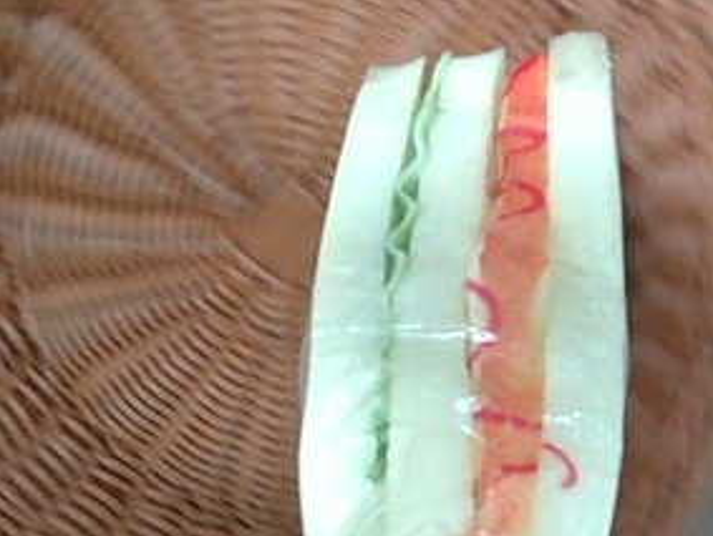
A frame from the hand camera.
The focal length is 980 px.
please estimate depth for pixel (482, 162)
Answer: Approx. 16.9 cm.
Estimate how far from the lens pixel (653, 200) is.
Answer: Approx. 28.6 cm.
How much distance separates the camera from the sandwich near (464, 396)?
Answer: Approx. 14.2 cm.
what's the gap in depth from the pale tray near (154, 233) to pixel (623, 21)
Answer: I'd need a view that shows the pale tray, and this one doesn't.
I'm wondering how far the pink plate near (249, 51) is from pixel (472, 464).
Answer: I don't see any pink plate in this image.
